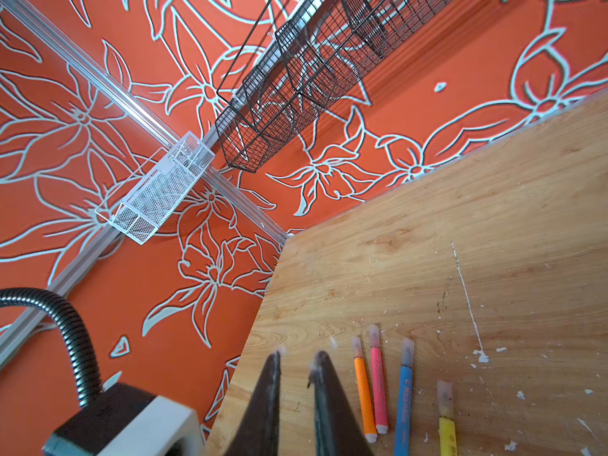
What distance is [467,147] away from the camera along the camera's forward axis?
1.750ft

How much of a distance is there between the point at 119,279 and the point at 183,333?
196mm

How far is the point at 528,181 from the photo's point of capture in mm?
390

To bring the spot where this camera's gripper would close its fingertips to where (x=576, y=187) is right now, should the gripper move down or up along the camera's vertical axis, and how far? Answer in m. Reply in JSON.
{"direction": "up", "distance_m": 0.097}

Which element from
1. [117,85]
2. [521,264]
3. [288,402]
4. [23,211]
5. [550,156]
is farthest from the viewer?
[117,85]

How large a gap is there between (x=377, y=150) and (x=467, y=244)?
0.290m

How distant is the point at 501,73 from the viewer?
434mm

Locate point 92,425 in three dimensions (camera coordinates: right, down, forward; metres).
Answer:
(-0.081, 0.071, 0.098)

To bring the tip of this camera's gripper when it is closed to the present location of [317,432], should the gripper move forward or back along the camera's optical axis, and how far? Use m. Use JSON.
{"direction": "back", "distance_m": 0.018}

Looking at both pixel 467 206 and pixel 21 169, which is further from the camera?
pixel 21 169

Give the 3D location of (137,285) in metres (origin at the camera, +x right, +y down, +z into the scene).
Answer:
(-0.401, 0.130, 0.610)

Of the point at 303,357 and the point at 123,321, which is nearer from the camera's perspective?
the point at 303,357

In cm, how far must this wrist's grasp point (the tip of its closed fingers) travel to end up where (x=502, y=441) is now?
29.0

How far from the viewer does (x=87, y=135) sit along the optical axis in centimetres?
62.4

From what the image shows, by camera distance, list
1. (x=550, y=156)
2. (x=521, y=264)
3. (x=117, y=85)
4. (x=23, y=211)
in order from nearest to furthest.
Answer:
(x=521, y=264) < (x=550, y=156) < (x=23, y=211) < (x=117, y=85)

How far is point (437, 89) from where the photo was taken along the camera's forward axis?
0.478 metres

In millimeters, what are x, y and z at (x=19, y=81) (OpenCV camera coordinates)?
(-651, -313, 560)

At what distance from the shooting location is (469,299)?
1.159 feet

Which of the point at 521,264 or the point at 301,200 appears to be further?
the point at 301,200

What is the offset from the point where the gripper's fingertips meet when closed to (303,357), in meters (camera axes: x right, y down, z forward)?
(0.002, 0.191, 0.416)

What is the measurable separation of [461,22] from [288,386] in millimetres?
660

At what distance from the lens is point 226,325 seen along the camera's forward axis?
2.386ft

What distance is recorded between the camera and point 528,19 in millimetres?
381

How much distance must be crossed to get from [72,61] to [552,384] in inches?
42.08

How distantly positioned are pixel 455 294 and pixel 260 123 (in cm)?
52.7

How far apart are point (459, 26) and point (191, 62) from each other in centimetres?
53.9

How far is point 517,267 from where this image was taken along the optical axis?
333 millimetres
